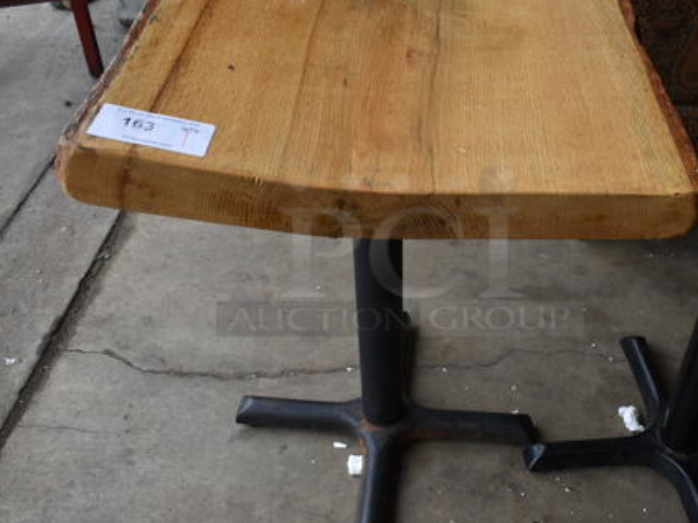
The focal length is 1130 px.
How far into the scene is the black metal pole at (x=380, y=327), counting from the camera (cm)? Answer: 169.3 centimeters
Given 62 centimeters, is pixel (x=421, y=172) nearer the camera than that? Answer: nope
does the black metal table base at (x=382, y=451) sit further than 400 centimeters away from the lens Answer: nope
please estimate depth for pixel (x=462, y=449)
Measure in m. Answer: 1.884 meters
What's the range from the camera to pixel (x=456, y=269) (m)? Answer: 2.241 meters
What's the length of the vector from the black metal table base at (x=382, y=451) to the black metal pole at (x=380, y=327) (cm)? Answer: 24.9 centimeters
